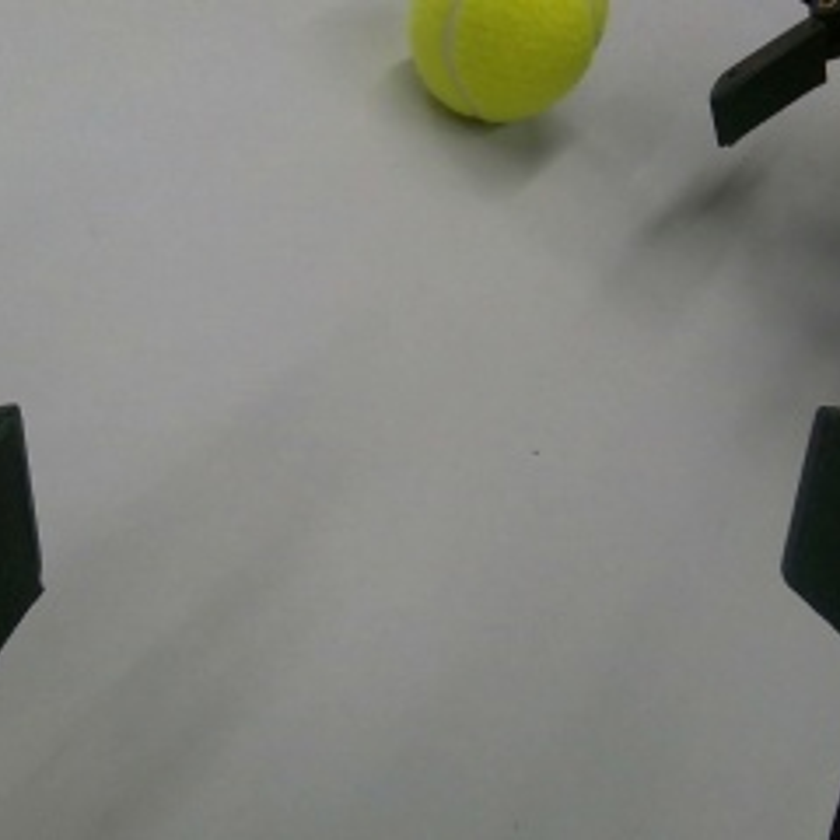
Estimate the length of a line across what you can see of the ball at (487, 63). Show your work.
Physical size ≈ 5.7 cm
Opposite edges: (414, 63), (589, 63)
Size in the image = 589 - 414 = 175 px
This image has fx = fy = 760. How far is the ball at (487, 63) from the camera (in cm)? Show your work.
Distance = focal length · physical size / size in the image = 760 · 5.7 / 175 = 24.8 cm
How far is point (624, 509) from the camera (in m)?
0.221
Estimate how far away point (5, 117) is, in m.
0.226
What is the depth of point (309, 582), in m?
0.185
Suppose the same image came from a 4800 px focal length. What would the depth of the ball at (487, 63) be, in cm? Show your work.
Distance = focal length · physical size / size in the image = 4800 · 5.7 / 175 = 156.3 cm
